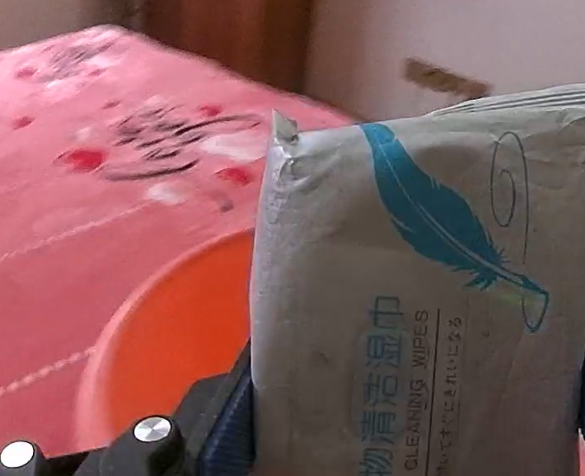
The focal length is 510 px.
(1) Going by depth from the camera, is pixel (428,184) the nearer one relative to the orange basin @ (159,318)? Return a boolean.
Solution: true
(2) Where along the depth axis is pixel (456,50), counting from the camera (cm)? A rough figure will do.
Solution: The depth is 156 cm.
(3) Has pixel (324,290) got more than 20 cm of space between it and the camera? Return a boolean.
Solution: false
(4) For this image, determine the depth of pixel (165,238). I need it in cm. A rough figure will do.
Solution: Estimated at 62 cm.
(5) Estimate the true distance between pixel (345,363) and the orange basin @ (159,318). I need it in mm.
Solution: Somewhere around 150 mm.
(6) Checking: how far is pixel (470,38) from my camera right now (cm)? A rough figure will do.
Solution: It's 151 cm away.
